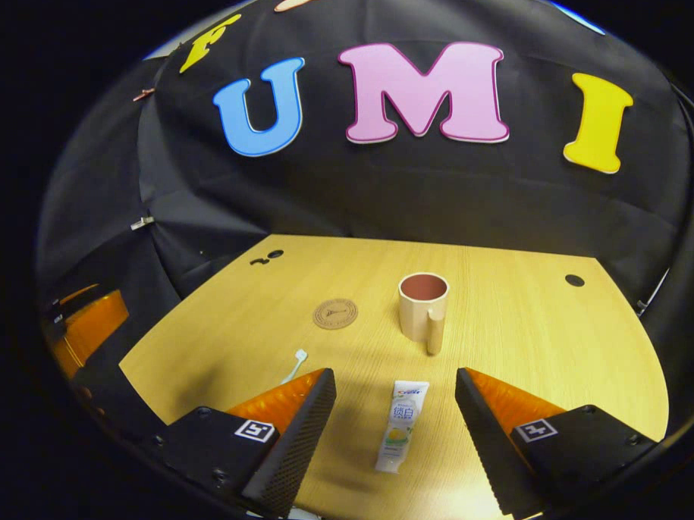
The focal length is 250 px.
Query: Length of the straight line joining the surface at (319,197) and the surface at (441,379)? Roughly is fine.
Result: 23 inches
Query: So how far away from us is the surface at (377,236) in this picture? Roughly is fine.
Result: 27 inches
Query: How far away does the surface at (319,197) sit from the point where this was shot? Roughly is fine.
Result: 26 inches
